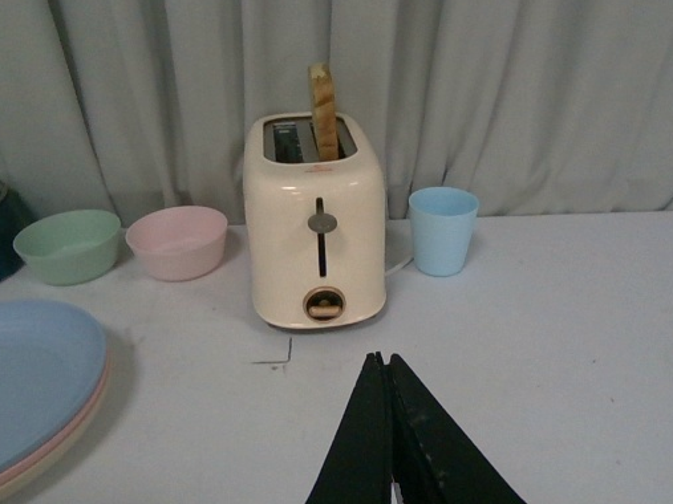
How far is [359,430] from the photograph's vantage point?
7.7 cm

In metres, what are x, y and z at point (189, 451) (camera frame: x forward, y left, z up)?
(0.401, 0.113, -0.153)

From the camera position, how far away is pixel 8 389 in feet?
1.50

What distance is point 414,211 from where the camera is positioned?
58.1 centimetres

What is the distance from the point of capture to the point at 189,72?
1.888 feet

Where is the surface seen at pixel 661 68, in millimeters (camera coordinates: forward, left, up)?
(615, -376, 213)

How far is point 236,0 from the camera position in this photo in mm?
549

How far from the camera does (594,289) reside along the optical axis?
1.920 ft

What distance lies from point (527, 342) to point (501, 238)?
0.656 ft

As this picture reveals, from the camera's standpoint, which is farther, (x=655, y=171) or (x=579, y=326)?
(x=655, y=171)

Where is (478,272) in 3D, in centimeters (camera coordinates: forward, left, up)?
(61.6, -16.4, -2.4)

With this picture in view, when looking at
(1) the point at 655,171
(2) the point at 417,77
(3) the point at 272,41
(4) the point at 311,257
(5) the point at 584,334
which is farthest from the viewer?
(1) the point at 655,171

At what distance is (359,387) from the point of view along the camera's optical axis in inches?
3.43

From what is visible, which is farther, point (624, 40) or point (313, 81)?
point (624, 40)

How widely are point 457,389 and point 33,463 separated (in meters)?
0.33

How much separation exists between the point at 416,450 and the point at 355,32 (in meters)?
0.55

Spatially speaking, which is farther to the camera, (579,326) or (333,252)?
(579,326)

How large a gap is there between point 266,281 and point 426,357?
6.45 inches

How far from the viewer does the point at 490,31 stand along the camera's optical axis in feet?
1.88

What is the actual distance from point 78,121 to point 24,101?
0.198 feet

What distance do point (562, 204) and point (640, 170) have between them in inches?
4.05

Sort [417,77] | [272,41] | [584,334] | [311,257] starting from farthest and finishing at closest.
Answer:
[417,77]
[272,41]
[584,334]
[311,257]

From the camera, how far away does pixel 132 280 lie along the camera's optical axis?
606 mm
